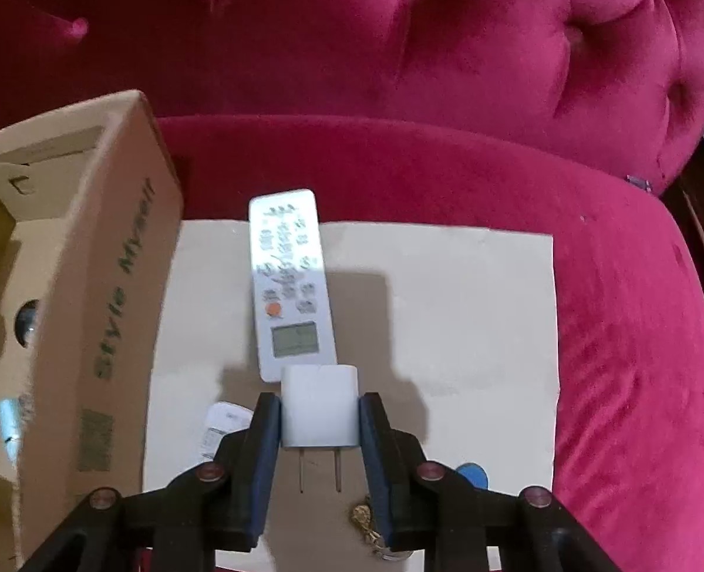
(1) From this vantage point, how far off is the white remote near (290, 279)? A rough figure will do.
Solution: Roughly 23 centimetres.
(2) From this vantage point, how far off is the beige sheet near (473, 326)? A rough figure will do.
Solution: Roughly 24 centimetres.
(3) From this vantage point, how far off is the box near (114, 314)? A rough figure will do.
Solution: Roughly 17 centimetres.
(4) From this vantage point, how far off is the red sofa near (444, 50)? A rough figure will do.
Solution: Roughly 29 centimetres.
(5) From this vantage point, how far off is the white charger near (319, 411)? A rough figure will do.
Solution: Roughly 11 centimetres.
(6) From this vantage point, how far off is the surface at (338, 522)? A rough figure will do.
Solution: Roughly 19 centimetres.
